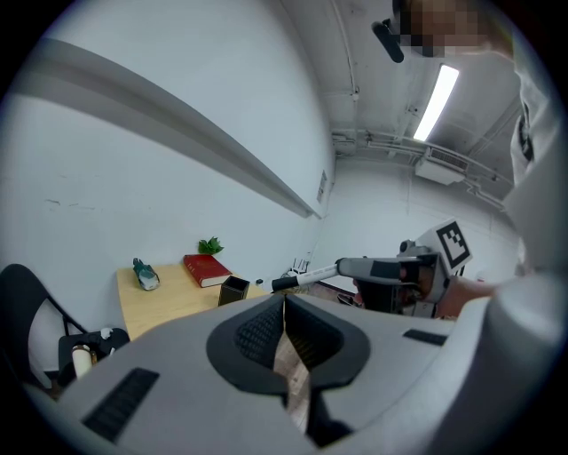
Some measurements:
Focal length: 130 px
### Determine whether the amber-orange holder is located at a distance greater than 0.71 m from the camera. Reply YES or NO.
No amber-orange holder in view, so I can't say.

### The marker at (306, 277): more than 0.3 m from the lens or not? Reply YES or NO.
NO

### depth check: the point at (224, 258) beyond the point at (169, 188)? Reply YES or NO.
YES

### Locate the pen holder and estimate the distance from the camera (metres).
(234, 290), 0.44 m

